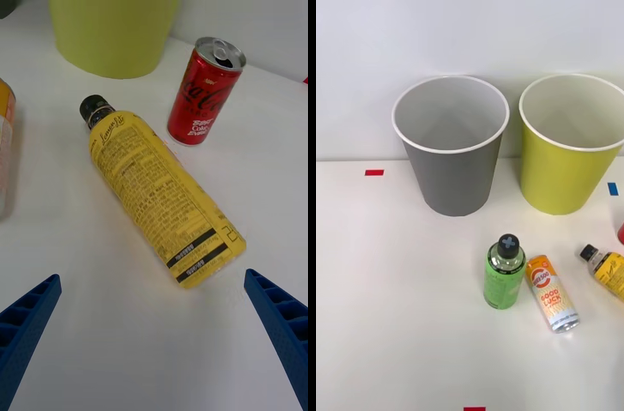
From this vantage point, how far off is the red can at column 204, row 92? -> 24.7 cm
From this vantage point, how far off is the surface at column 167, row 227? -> 18.9 cm
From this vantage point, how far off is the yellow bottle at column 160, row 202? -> 19.3 cm
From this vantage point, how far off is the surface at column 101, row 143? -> 21.9 cm
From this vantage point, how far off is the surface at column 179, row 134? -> 30.0 cm
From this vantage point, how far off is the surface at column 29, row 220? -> 22.0 cm
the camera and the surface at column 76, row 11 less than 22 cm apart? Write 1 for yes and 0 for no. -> 0
